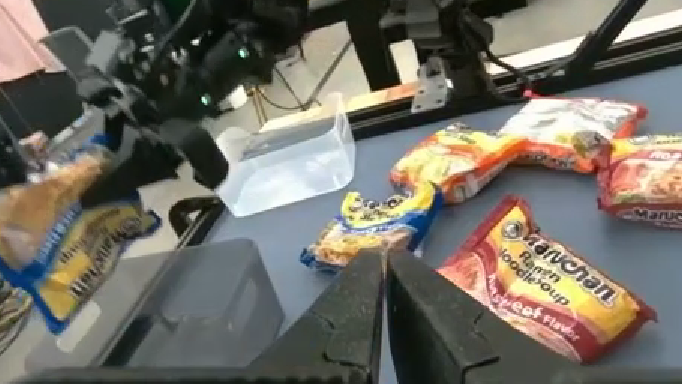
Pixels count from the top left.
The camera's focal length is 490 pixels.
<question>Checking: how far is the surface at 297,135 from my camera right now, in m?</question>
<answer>0.725 m from the camera.</answer>
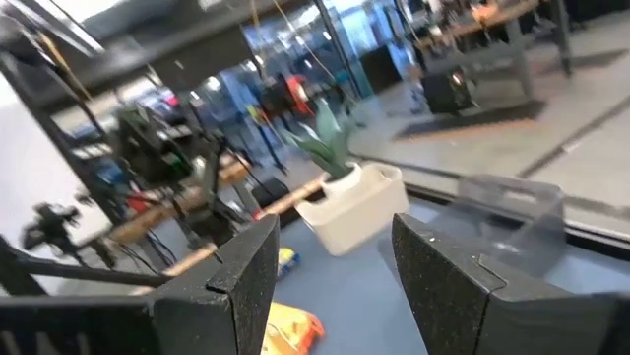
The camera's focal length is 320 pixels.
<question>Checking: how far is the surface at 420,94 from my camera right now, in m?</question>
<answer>4.512 m from the camera.</answer>
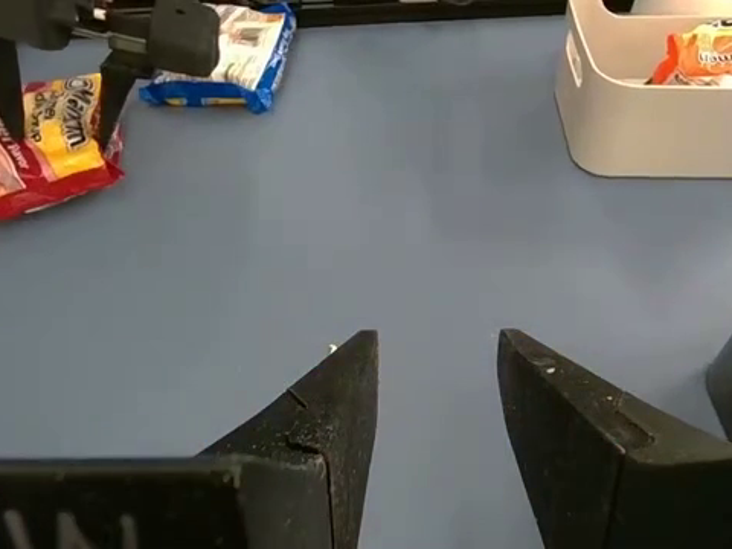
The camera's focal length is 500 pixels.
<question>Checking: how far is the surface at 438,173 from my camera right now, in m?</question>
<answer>0.370 m from the camera.</answer>
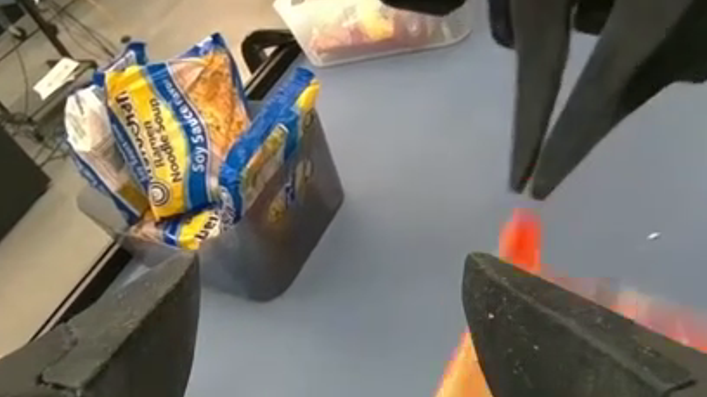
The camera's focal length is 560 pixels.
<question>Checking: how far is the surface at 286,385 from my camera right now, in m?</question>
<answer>0.356 m from the camera.</answer>
